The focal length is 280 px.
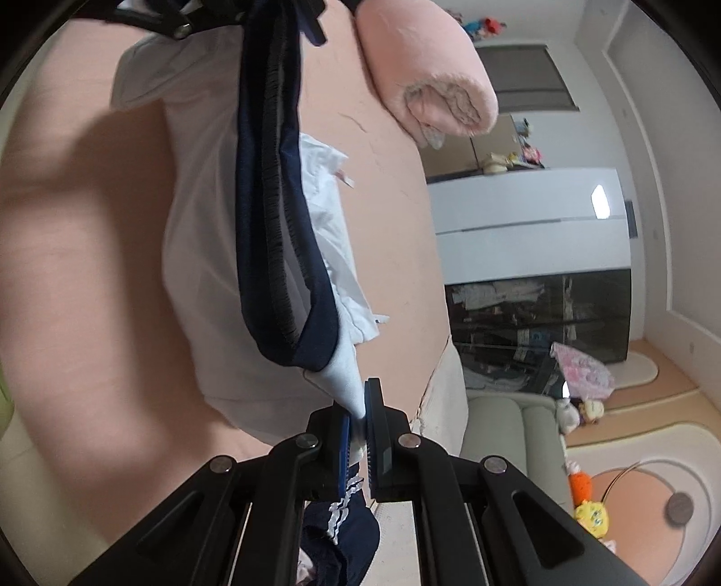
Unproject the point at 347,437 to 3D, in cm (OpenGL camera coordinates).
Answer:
(-0.4, -4.0, -8.8)

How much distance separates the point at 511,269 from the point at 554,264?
38.8 cm

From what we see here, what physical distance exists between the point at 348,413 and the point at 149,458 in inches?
7.23

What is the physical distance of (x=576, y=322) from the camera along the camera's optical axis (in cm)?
190.2

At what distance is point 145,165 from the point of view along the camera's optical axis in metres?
0.159

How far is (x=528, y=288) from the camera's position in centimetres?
202.3

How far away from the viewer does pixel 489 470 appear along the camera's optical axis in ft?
0.207

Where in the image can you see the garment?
[203, 270]

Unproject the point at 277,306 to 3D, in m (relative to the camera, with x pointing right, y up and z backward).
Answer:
(-0.028, 0.003, -0.091)

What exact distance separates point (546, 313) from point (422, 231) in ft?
5.410

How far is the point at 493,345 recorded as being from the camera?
2.289 m

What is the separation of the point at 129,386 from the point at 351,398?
176 millimetres

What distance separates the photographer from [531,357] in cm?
216.0

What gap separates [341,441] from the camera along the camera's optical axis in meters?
0.083

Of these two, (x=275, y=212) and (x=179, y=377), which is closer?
(x=275, y=212)

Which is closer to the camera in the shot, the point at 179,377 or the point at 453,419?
the point at 179,377

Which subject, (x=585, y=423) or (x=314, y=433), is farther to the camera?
(x=585, y=423)

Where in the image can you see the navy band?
[270,203]

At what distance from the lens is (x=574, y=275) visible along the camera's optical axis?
1.808m
